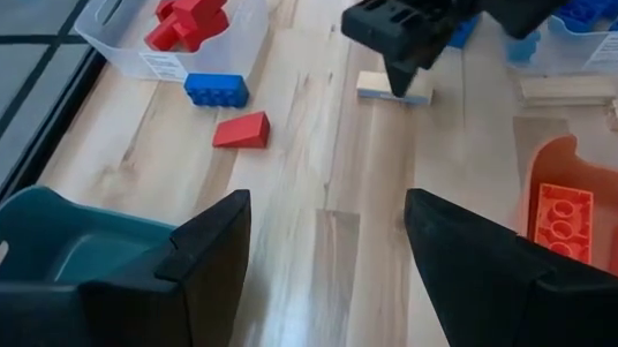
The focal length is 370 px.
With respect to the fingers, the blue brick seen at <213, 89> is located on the left.
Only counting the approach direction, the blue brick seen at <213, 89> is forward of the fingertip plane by 12in.
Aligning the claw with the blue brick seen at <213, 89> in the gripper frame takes 4in to the left and 1in down.
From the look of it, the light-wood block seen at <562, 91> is 13in from the camera.
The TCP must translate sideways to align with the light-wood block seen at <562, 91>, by 9in to the right.
